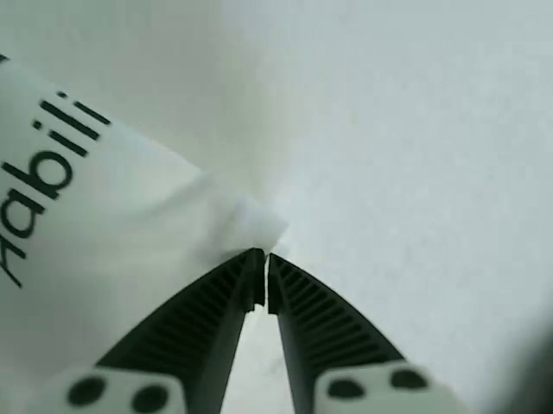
**Need to know the nearer one: pixel (492, 291) or pixel (489, 51).
[A] pixel (492, 291)
[B] pixel (489, 51)**
[B] pixel (489, 51)

**How far back from the lens is pixel (449, 344)?
[A] 16 cm
[B] 61 cm
[C] 25 cm
[D] 39 cm**
[A] 16 cm

**How far into the scene is pixel (503, 35), counting from the camera?
[A] 23 cm
[B] 13 cm
[C] 38 cm
[D] 8 cm**
[B] 13 cm

**So how far away from us is pixel (47, 56) in this picture?
[A] 13 cm
[B] 19 cm
[C] 6 cm
[D] 9 cm**
[A] 13 cm

**the depth at pixel (247, 165)?
[A] 14 cm
[B] 8 cm**
[A] 14 cm

